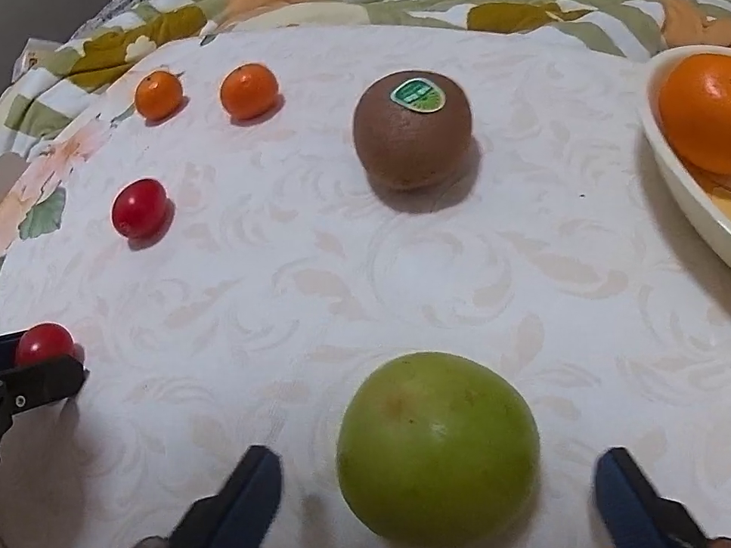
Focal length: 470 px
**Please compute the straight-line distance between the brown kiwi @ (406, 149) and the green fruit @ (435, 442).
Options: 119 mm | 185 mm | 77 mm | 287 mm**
119 mm

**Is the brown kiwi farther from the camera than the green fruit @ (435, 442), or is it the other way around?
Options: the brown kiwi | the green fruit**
the brown kiwi

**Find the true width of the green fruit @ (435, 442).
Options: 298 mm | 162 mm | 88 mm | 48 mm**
48 mm

